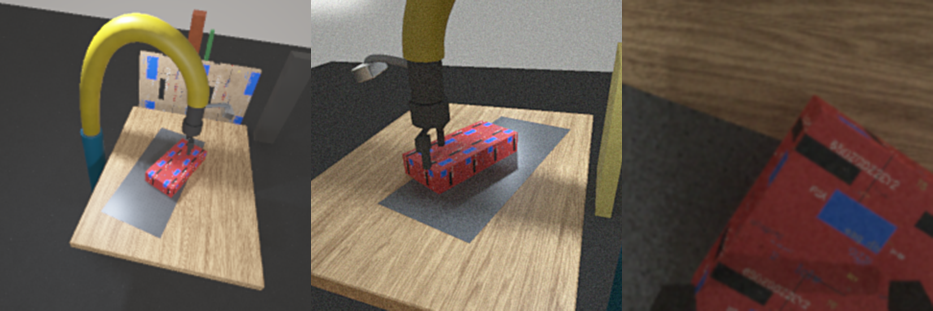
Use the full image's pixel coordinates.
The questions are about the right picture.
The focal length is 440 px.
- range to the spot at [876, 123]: 213mm
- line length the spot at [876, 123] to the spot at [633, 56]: 118mm
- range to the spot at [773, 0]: 200mm
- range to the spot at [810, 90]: 210mm
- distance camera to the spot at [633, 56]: 208mm
